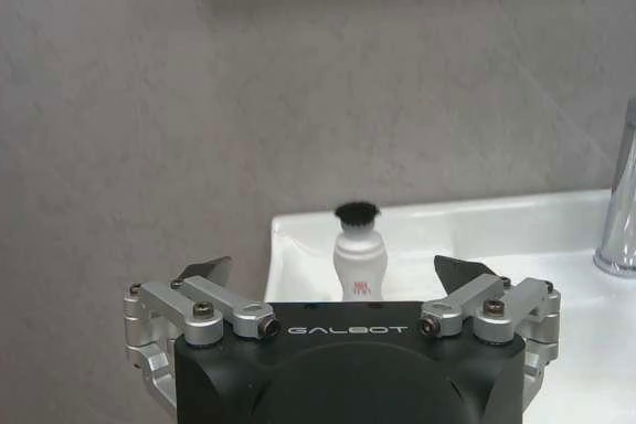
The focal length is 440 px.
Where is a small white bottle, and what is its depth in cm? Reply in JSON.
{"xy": [359, 252], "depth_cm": 33.3}
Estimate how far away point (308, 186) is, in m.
0.537
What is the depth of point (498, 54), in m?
0.493
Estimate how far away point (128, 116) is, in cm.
51.5
